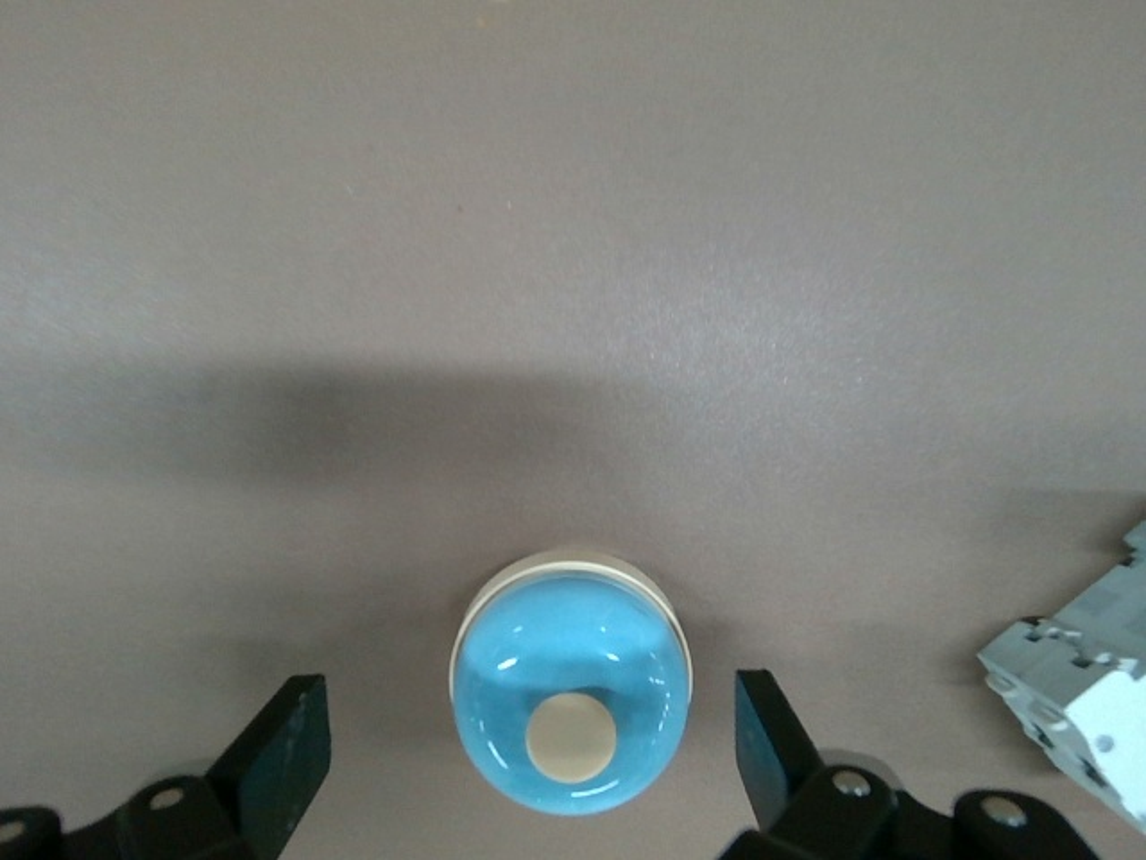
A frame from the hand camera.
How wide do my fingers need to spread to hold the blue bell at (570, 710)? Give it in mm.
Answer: roughly 57 mm
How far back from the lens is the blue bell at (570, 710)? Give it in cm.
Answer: It's about 14.9 cm away.
